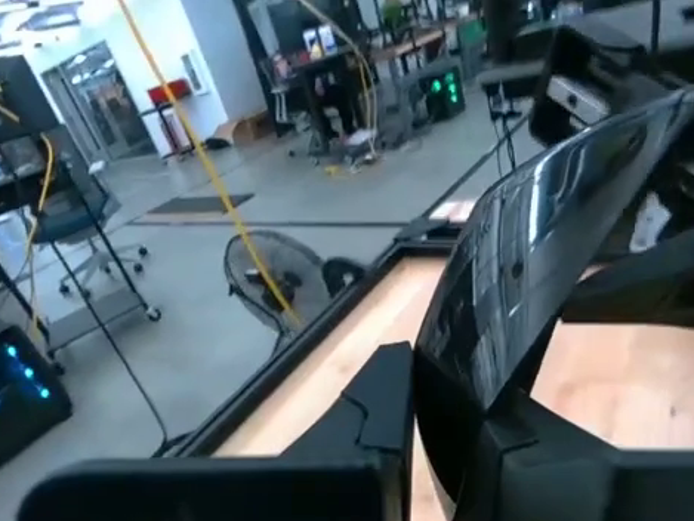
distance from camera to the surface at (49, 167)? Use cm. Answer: 221.1 centimetres
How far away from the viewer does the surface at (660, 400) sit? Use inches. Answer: 13.0 inches
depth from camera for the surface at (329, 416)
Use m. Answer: 0.068 metres
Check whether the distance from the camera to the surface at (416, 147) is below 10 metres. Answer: yes
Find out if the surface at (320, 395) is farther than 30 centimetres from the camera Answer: yes
